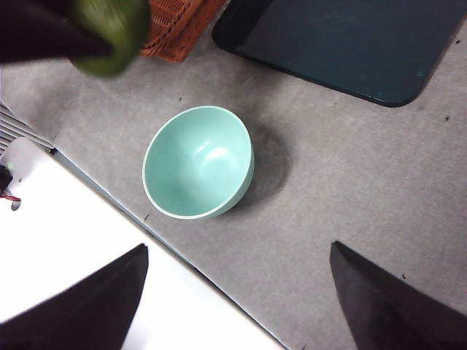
Input: How far must you still advance to be level with the avocado, in cm? Return JSON.
Output: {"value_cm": 9.0}
Input: For alignment with the avocado, how much vertical motion in the tool frame does the gripper need, in cm? Return JSON. Positive means up.
Output: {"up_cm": 7.9}
Input: Suppose you drive the end effector forward by 61 centimeters. Would you still come up short of the bowl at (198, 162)? Return JSON.
Output: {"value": false}
Input: Could you tell me how far to the left or right the avocado is from the fingers, in cm? Return JSON. Use signs: + is right.
Output: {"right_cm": -7.0}
Input: is the gripper right of the bowl
Return JSON.
Output: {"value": true}
